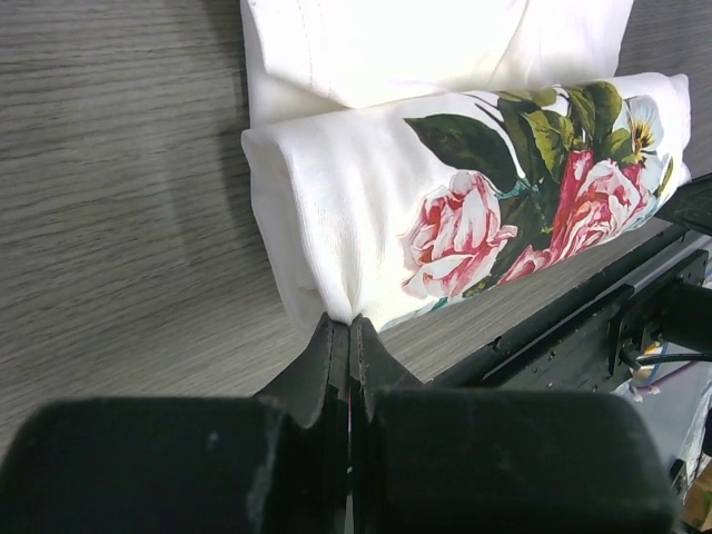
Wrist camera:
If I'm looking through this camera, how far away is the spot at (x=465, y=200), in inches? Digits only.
6.1
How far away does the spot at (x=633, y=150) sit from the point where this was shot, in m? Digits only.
0.207
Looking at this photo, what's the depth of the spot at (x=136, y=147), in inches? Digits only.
5.3
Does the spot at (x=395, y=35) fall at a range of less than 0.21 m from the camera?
yes
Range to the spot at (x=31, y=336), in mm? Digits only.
132
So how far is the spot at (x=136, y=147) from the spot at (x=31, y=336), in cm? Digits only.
6.6
